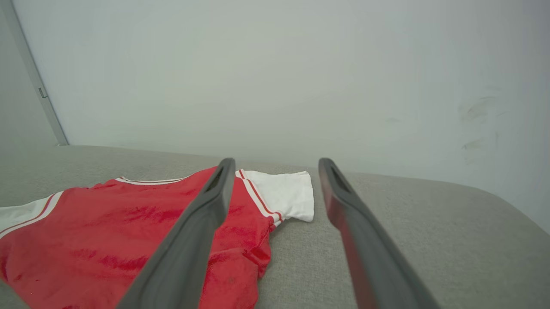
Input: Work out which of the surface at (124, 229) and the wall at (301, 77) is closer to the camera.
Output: surface at (124, 229)
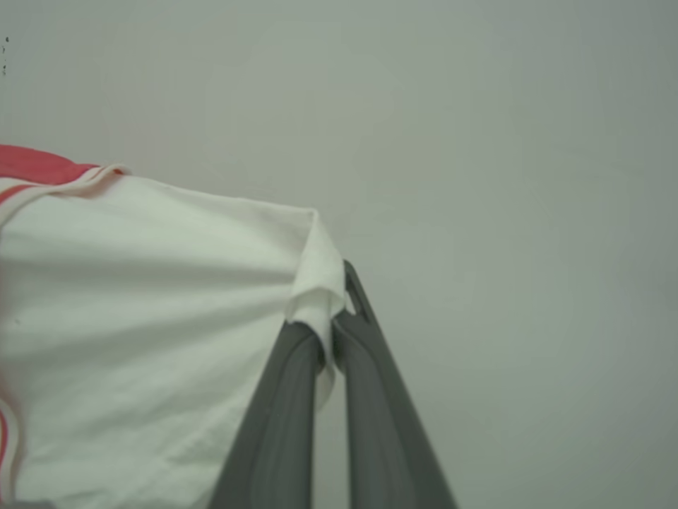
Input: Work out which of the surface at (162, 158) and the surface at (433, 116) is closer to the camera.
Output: surface at (162, 158)
